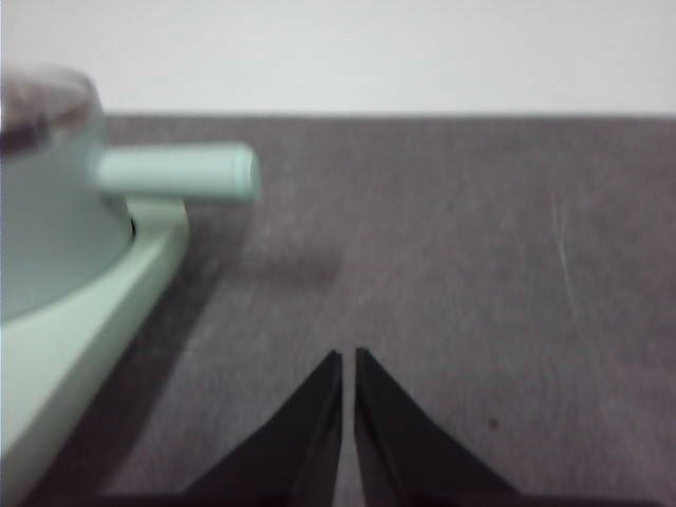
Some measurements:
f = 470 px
**Question:** Depth ordering question: pixel (x=581, y=327) in front of pixel (x=207, y=260) relative to the camera? Answer in JSON.
**Answer:** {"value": true}

**Question:** Q: distance between pixel (x=207, y=260) and pixel (x=134, y=154)? Measure in metres. Answer in JSON.
**Answer:** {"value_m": 0.140}

**Question:** What's the distance to pixel (x=419, y=183) from the camera position? Measure in metres. Answer in JSON.
**Answer:** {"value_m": 0.496}

**Question:** What is the Euclidean distance between pixel (x=45, y=202) and pixel (x=538, y=69)? Measure in metres. Answer in JSON.
**Answer:** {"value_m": 0.633}

**Question:** Pixel (x=581, y=327) and pixel (x=419, y=183): distance? Measure in metres. Answer in JSON.
**Answer:** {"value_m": 0.235}

**Question:** Of pixel (x=276, y=37) and pixel (x=134, y=154), is the latter farther from the camera? Answer in JSON.
**Answer:** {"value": false}

